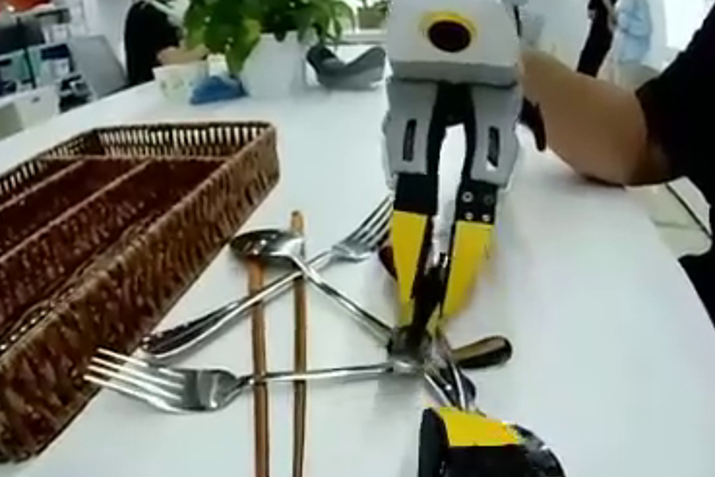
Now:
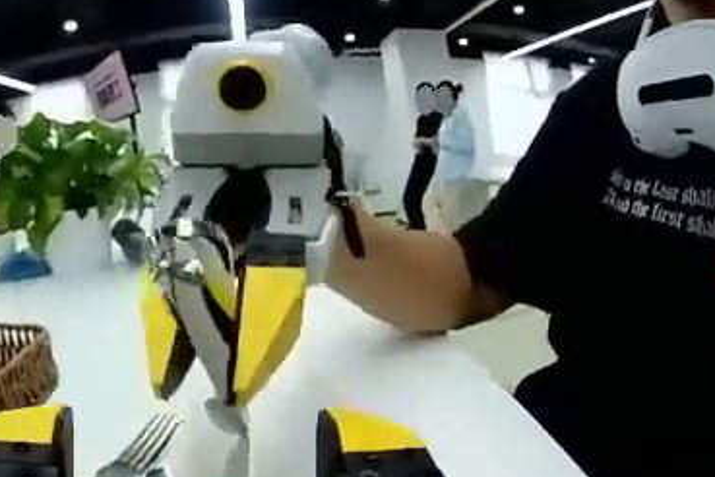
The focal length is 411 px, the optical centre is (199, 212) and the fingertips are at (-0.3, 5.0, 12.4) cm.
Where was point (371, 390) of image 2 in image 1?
[552, 224]
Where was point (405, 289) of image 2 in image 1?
[586, 136]
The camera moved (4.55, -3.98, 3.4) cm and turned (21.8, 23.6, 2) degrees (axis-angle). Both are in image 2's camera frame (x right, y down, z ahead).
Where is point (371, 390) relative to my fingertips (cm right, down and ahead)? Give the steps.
Match in image 1: (552, 224)
Lens distortion: too large to triangulate
Depth by eye ≈ 27.7 cm
Right of the camera ≈ 13.3 cm
Down from the camera ≈ 13.8 cm
Offset = (right, down, depth) − fingertips = (13.3, 13.8, 27.7) − (-0.3, 5.0, 12.4) = (13.6, 8.8, 15.3) cm
Between the fingers? no
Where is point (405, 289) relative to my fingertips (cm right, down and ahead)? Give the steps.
Match in image 1: (586, 136)
Lens distortion: too large to triangulate
Depth by eye ≈ 31.9 cm
Right of the camera ≈ 17.8 cm
Down from the camera ≈ 6.7 cm
Offset = (right, down, depth) − fingertips = (17.8, 6.7, 31.9) − (-0.3, 5.0, 12.4) = (18.1, 1.7, 19.5) cm
Between the fingers? no
